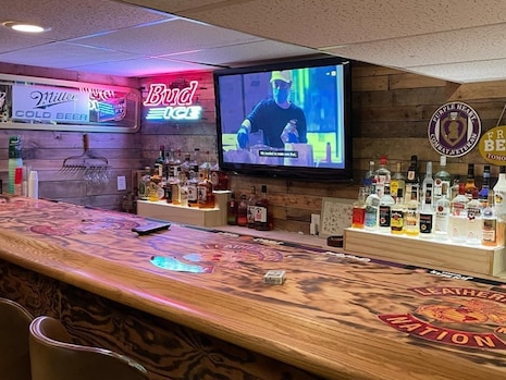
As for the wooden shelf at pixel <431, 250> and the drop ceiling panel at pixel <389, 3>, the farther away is the wooden shelf.
